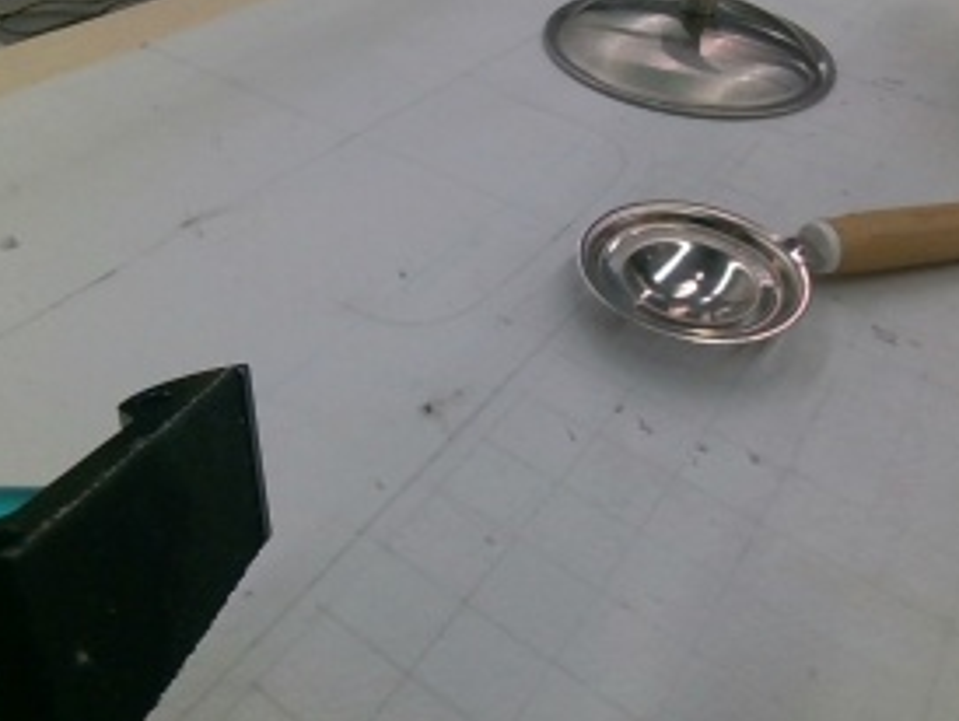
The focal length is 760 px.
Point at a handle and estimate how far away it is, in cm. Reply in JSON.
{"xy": [873, 243], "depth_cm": 25.1}
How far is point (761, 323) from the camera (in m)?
0.23
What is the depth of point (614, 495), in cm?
19.3
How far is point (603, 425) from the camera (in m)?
0.21
